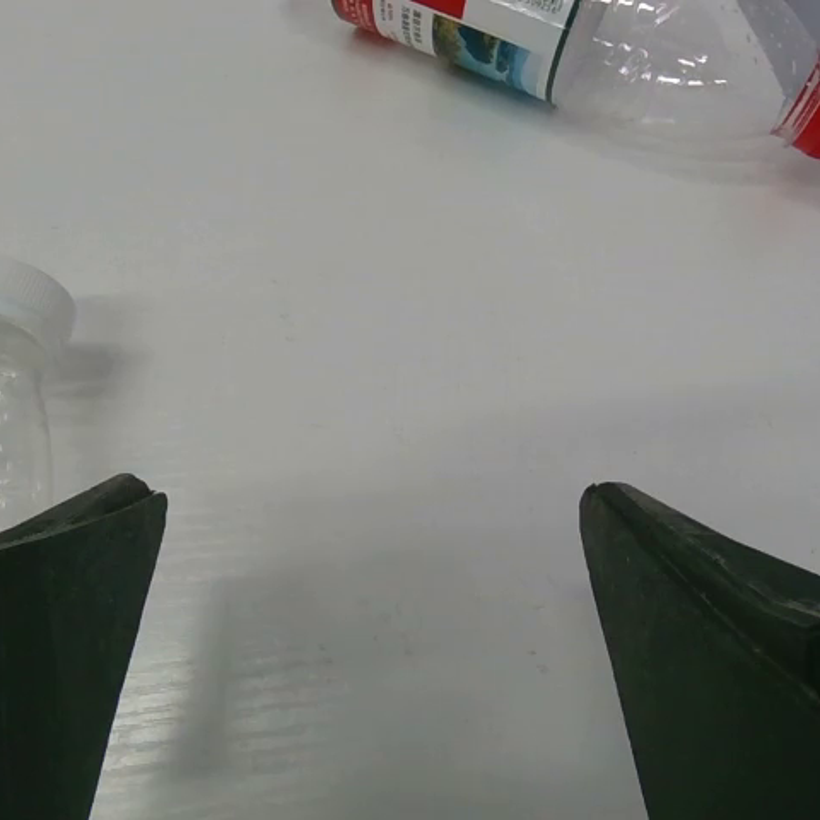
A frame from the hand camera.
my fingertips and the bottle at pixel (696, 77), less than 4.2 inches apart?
No.
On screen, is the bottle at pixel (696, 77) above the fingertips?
Yes.
